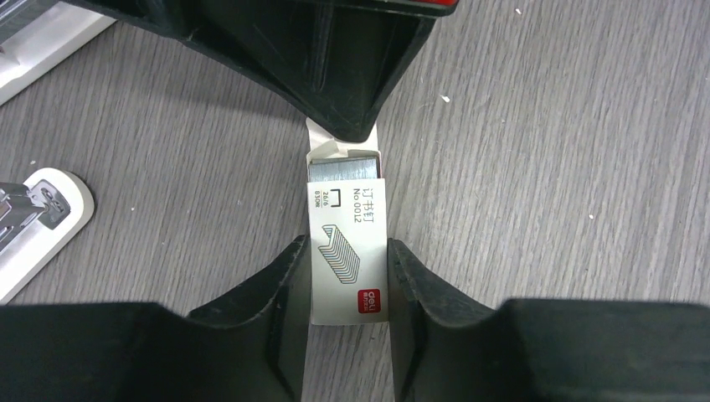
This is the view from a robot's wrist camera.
I want to know how far pixel (536,45) is from the camera.
Options: 154 millimetres | 71 millimetres
154 millimetres
I want to know how far pixel (269,69) is from the camera.
Options: 61 millimetres | 110 millimetres | 195 millimetres | 349 millimetres
110 millimetres
I want to know how far pixel (354,144) is from the camera.
Options: 83 millimetres | 459 millimetres | 259 millimetres | 146 millimetres
146 millimetres
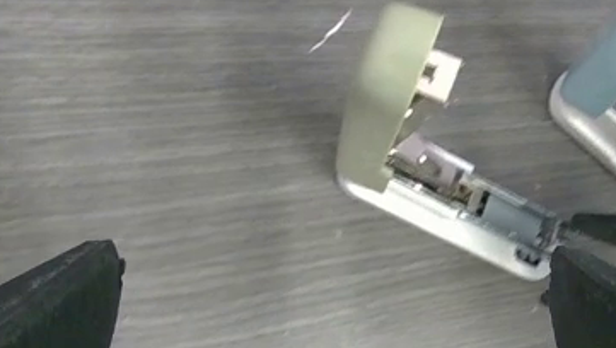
I want to know how far pixel (224,190) is from the camera.
Options: 274 millimetres | 601 millimetres
274 millimetres
I want to know how far pixel (386,273) is from the camera.
Options: 292 millimetres | 424 millimetres
292 millimetres
I want to know how far pixel (447,256) is from the camera.
Options: 301 millimetres | 590 millimetres | 1156 millimetres
301 millimetres
